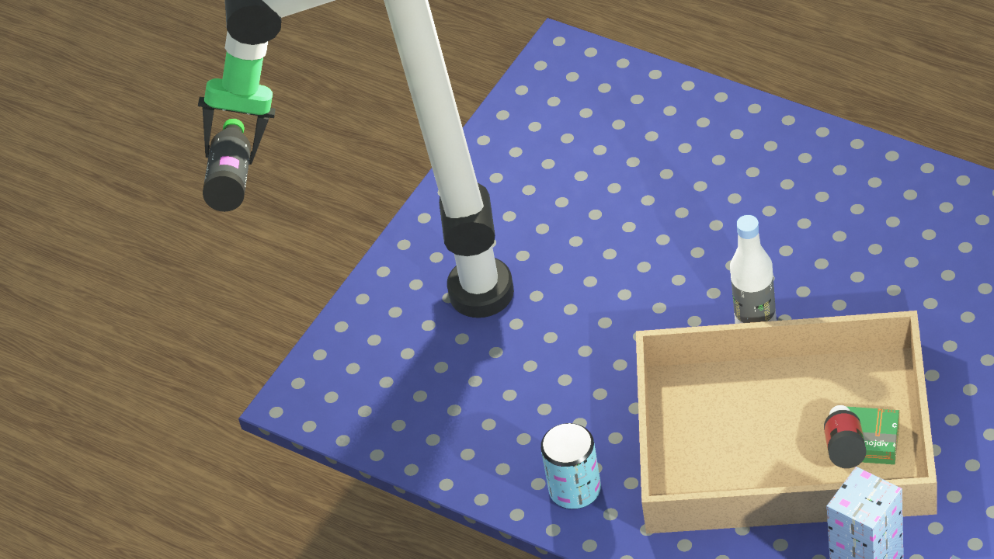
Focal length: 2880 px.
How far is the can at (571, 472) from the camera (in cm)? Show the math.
Real size ≈ 12.3 cm
Opposite edges: (563, 424), (578, 507)
Size in the image = √((578 - 563)² + (507 - 424)²) = 84 px
Depth = focal length × real size / size in the image = 2880 × 12.3 / 84 = 421.7 cm
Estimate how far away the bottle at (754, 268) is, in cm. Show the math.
Real size ≈ 5.9 cm
Opposite edges: (730, 270), (772, 267)
Size in the image = √((772 - 730)² + (270 - 267)²) = 42 px
Depth = focal length × real size / size in the image = 2880 × 5.9 / 42 = 404.6 cm
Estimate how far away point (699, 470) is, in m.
4.039
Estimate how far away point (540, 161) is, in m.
4.453
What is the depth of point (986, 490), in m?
3.963
